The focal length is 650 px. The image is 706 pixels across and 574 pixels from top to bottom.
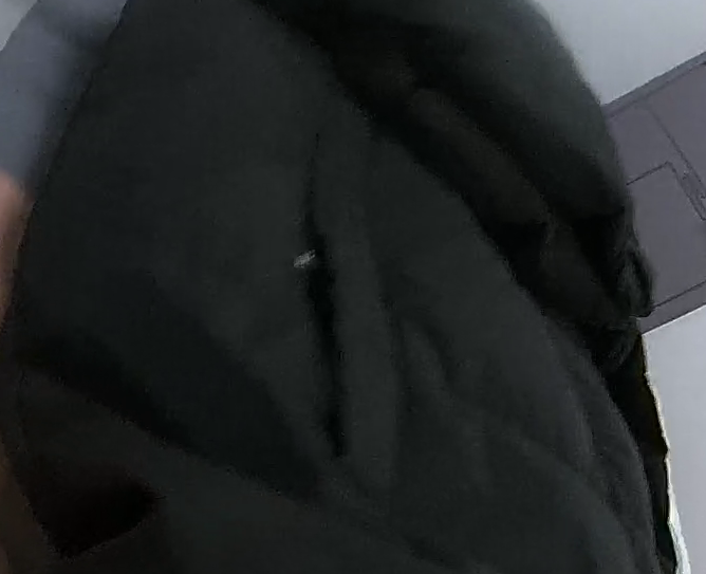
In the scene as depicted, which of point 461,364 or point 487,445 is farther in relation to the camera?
point 461,364

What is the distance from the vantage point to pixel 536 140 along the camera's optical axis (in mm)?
353

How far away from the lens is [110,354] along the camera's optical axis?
131 millimetres

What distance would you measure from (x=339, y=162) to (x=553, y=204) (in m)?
0.174

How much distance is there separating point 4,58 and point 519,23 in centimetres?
27.2

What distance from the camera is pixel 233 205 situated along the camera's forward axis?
178 mm

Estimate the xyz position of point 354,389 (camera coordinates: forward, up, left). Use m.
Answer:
(0.167, -0.026, -0.001)

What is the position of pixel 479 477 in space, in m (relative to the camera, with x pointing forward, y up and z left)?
(0.186, -0.055, -0.039)

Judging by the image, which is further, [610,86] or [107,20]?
[610,86]

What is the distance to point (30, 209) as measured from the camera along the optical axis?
6.39 inches

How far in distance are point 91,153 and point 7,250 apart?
1.29 inches

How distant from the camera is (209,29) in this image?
0.240 m

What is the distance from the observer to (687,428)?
1.527m

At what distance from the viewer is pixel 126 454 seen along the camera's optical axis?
114mm

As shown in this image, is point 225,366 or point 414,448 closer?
point 225,366

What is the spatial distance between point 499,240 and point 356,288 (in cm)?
20.1

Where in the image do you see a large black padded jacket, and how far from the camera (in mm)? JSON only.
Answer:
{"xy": [321, 370], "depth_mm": 166}

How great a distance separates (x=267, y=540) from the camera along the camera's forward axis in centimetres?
10.9
